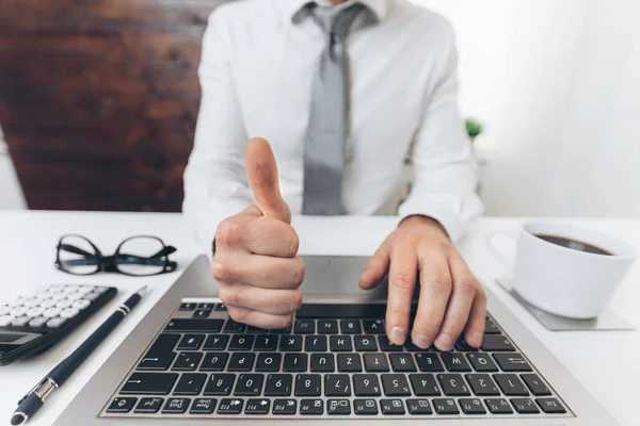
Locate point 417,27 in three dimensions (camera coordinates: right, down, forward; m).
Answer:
(0.21, -0.40, 0.75)

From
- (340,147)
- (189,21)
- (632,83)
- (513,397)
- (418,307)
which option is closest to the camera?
(513,397)

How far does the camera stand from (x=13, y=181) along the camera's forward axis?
1.69 meters

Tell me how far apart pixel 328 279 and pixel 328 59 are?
0.45m

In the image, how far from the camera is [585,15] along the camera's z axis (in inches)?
52.2

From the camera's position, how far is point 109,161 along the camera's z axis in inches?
62.0

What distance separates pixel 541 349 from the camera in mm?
291

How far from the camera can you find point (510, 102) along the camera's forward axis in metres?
1.50

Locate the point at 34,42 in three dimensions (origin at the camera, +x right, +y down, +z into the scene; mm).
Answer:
(-1153, -692, 1408)

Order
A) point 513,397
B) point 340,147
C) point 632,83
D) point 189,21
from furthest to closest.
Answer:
1. point 189,21
2. point 632,83
3. point 340,147
4. point 513,397

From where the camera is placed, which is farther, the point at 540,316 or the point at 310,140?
the point at 310,140

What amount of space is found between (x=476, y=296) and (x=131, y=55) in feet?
5.24

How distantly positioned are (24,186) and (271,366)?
196 centimetres

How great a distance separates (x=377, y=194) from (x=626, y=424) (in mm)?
605

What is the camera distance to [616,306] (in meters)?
0.38

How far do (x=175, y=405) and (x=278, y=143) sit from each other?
59cm

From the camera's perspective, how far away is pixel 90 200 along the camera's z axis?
1.65 m

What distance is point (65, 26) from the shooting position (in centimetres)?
139

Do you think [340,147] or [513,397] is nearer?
[513,397]

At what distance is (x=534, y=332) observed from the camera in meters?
0.33

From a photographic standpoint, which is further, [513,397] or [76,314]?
[76,314]

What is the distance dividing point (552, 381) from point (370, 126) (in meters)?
0.58

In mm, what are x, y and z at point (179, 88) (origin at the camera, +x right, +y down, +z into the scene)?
(-587, -520, 1459)
